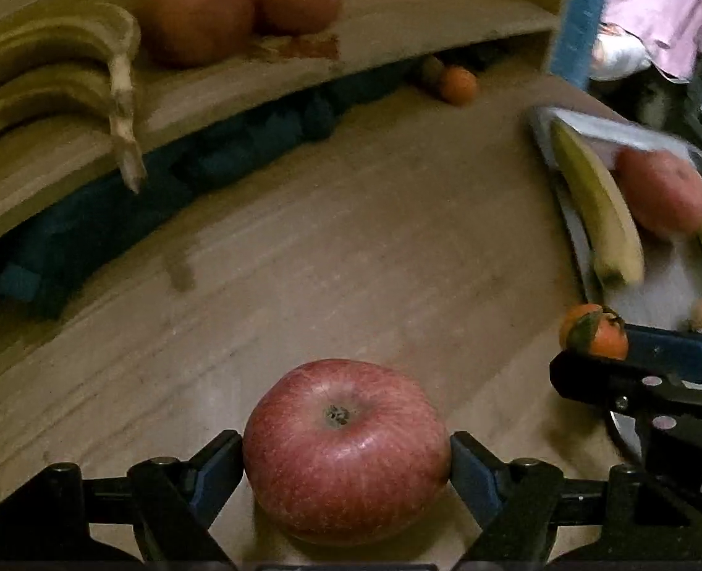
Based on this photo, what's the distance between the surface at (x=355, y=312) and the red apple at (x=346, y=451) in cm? ~10.9 cm
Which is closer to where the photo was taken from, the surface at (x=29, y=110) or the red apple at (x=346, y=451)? the red apple at (x=346, y=451)
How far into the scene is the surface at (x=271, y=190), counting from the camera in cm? ~28.0 cm
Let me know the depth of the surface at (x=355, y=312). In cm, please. ~23.0 cm
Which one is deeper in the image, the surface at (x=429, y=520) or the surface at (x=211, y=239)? the surface at (x=211, y=239)
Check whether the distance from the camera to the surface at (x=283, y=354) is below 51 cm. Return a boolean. true
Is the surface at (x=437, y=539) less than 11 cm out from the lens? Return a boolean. false
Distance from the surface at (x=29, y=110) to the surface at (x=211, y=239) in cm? ~13.9 cm
